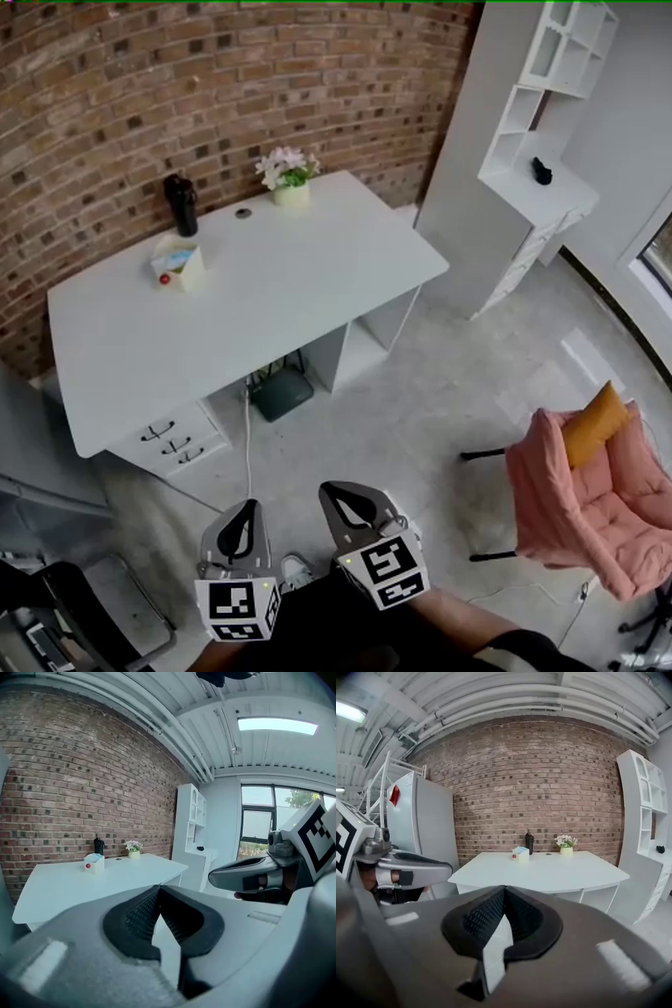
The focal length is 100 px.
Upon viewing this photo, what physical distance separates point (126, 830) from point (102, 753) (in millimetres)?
830

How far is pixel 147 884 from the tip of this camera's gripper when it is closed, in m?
0.519

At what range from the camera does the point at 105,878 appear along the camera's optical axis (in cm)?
52.1

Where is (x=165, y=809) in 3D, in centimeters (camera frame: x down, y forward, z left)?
(-48.1, 151.9, 3.2)

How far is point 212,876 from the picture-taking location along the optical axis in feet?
0.477

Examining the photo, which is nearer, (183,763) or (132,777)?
(132,777)

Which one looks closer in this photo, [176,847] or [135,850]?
[135,850]

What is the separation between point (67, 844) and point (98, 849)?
0.879ft

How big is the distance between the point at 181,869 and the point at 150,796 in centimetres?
98.3

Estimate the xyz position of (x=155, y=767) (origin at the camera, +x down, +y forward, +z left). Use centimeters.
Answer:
(-103.1, 120.9, 15.2)

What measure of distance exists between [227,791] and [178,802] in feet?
5.005

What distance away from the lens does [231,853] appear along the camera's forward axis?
2221 millimetres

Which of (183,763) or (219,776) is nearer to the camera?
(183,763)

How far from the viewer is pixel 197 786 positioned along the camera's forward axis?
8.172 feet

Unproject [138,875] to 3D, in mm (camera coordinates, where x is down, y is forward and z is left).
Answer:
(252, 661, 204)

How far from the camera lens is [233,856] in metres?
2.199

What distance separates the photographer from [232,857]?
220.6cm

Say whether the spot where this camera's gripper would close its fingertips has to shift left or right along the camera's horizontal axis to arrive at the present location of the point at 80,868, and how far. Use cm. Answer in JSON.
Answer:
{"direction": "left", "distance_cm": 62.9}

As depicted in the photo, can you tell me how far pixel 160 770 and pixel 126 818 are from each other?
934 millimetres

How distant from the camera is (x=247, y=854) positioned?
2.277 meters

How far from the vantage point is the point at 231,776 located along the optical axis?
2.076 m

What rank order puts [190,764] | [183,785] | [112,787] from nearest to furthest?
[112,787] → [183,785] → [190,764]

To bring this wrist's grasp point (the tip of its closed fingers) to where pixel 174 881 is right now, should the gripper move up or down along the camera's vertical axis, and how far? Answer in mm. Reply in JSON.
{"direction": "down", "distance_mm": 353}

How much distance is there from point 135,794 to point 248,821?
276.2cm

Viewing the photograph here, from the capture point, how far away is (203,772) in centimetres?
192.6

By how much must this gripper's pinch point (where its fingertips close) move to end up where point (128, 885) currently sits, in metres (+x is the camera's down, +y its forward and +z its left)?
(0.210, 0.405, 0.222)

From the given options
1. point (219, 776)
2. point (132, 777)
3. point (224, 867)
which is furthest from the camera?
point (219, 776)
